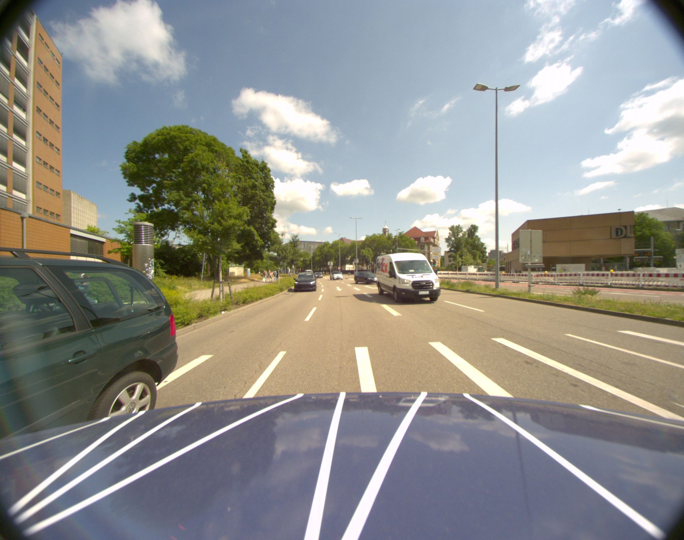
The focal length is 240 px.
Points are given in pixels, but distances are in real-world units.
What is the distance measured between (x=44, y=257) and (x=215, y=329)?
18.3 metres

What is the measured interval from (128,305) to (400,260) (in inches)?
440

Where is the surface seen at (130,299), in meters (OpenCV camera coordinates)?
(-2.20, 0.27, 2.47)

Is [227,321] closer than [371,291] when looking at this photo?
Yes

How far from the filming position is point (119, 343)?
2.21 meters

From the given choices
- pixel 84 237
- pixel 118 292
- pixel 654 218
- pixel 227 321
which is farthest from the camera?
pixel 654 218

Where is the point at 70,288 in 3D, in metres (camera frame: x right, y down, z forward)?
(-2.24, 0.13, 1.96)

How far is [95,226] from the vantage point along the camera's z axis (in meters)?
49.3

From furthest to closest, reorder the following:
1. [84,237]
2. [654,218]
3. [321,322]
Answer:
[654,218] → [84,237] → [321,322]

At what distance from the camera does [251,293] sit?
1332cm

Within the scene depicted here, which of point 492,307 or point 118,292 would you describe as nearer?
point 118,292

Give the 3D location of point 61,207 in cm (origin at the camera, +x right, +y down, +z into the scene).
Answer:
(-4631, -1073, 3940)

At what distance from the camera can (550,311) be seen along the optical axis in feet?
28.0

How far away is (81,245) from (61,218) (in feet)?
105

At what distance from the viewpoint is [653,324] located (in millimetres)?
6013

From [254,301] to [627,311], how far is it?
14.3m

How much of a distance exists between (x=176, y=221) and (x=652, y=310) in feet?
141

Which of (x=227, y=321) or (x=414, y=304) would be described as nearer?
(x=227, y=321)

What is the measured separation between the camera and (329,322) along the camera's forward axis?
7.97 m

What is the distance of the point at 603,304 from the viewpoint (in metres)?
9.20

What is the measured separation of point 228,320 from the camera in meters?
8.69

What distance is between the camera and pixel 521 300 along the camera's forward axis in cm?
1051

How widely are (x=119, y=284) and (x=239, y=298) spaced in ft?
33.6
